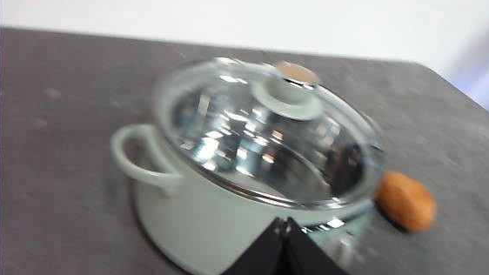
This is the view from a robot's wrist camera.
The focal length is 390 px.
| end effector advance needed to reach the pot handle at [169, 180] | 17 centimeters |
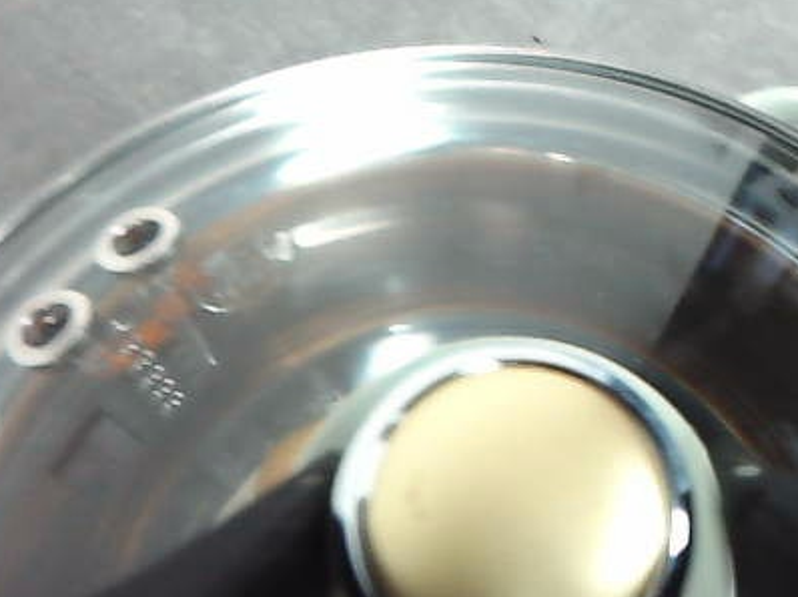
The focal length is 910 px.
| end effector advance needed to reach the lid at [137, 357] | 7 centimeters |
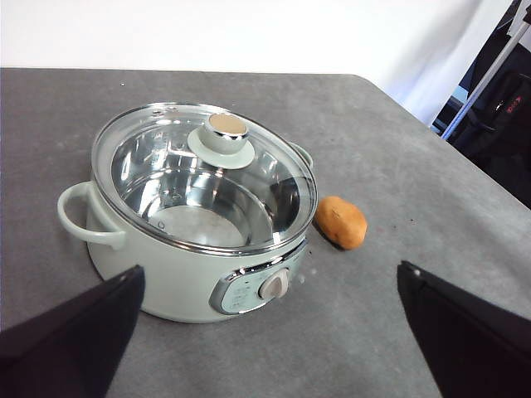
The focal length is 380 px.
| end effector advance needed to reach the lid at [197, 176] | 36 centimeters |
